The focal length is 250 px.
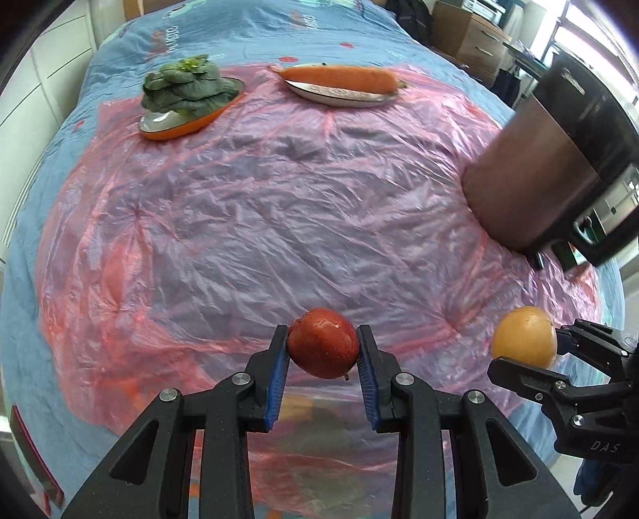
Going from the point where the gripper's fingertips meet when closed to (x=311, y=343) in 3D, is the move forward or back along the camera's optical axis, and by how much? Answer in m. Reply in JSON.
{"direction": "back", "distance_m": 0.035}

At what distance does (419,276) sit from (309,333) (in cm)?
13.4

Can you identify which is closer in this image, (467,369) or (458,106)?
(467,369)

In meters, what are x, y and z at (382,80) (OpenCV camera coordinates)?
(0.096, -0.298, 0.291)

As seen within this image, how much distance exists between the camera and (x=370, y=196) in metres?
0.221

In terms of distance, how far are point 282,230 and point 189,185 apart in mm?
114

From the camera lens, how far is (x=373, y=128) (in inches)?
10.09

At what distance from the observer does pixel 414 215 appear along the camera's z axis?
218 millimetres

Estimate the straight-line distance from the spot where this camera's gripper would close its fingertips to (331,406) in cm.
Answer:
6.3

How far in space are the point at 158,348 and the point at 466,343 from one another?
0.808 feet

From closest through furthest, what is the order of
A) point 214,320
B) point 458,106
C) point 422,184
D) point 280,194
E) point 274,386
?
point 274,386
point 214,320
point 280,194
point 422,184
point 458,106

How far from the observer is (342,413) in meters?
0.149

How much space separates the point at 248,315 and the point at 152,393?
10.0 centimetres

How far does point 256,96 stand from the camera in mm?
265

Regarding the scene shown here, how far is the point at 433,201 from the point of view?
228mm

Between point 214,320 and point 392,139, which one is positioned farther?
point 392,139

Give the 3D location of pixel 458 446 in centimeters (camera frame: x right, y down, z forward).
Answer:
(4.5, 5.8, 5.5)

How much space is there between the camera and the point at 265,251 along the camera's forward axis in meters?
0.190

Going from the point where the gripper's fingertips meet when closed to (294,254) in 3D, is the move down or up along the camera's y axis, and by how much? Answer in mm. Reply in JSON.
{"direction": "up", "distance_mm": 46}

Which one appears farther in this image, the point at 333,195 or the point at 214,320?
the point at 333,195

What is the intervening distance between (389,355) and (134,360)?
178 millimetres

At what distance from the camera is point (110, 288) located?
152 millimetres

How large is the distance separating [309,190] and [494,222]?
0.212m

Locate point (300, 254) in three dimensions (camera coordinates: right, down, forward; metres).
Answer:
(-0.016, -0.012, 0.192)

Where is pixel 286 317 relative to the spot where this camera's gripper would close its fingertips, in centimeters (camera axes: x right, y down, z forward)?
(-2.4, -0.1, 4.1)

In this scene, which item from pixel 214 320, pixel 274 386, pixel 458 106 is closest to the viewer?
pixel 274 386

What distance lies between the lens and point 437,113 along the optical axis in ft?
0.932
